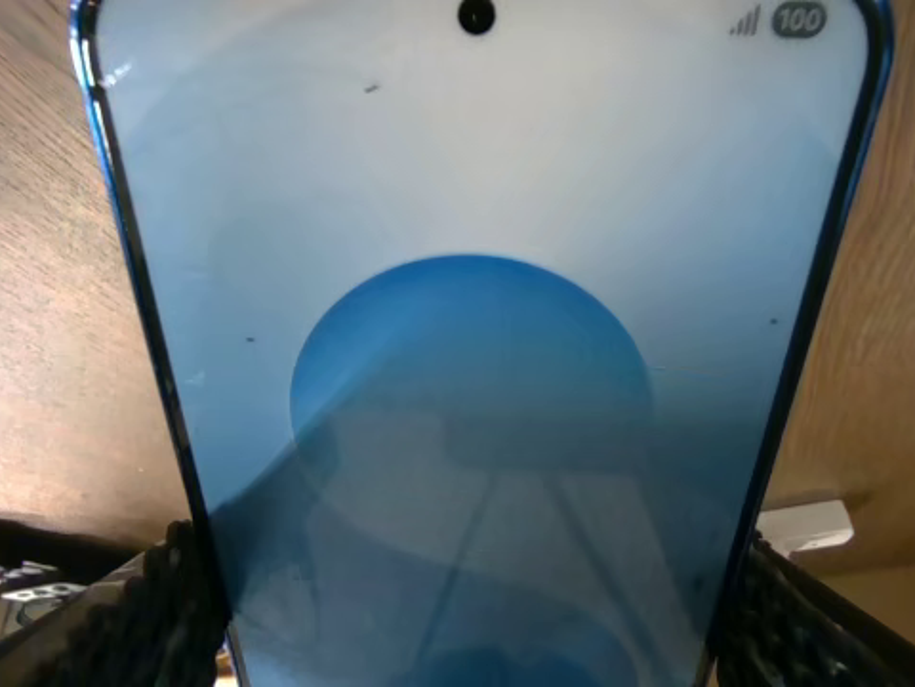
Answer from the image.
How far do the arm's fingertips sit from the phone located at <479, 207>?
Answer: 2.3 inches
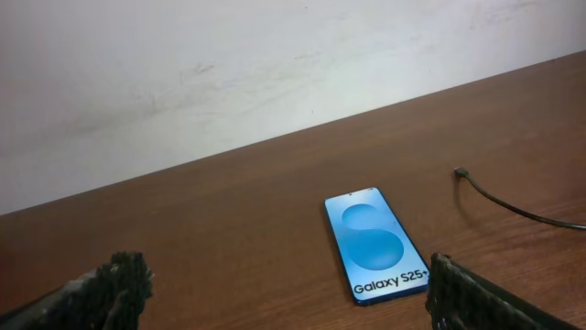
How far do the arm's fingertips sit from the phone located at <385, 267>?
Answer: 8.7 inches
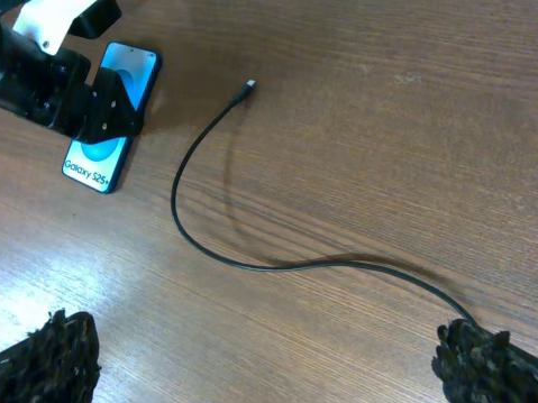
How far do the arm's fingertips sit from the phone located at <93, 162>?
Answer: 14.1 inches
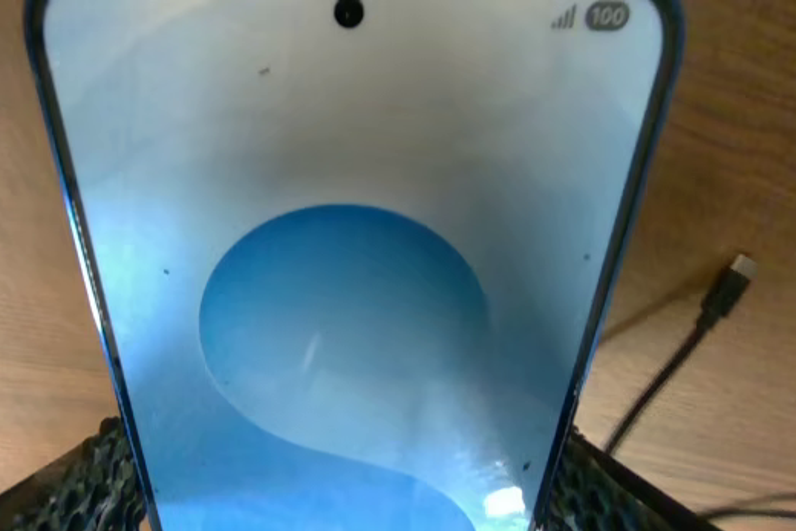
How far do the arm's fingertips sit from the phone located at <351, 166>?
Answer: 2.3 inches
